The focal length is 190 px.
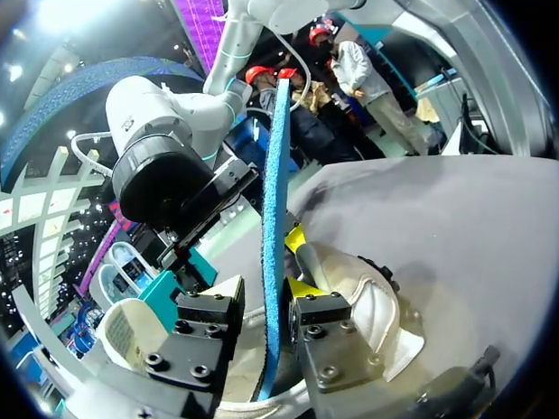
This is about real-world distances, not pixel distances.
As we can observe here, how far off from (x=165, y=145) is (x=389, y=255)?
0.814 feet

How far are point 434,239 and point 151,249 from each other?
547.6cm

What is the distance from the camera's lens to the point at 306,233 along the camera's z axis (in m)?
0.43

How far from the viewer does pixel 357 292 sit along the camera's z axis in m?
0.09

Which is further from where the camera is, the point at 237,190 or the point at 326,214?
the point at 326,214

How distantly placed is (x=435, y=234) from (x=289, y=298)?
185mm

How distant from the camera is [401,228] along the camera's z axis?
0.22m

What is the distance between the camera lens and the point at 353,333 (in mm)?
63

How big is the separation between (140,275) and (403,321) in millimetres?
5725

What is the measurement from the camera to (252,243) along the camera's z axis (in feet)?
2.24

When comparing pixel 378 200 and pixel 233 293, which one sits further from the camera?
pixel 378 200

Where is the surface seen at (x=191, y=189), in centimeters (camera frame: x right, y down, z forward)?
(-7.1, -1.7, 14.4)

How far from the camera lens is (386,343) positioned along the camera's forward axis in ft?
0.27

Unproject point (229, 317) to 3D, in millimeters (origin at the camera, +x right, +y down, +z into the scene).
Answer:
(-21, 48, 73)

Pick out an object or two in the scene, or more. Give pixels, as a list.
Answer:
- insole (273, 262)

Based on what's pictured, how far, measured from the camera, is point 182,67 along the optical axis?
11.595 feet

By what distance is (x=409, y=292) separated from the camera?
13.9cm

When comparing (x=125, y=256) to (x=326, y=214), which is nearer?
(x=326, y=214)
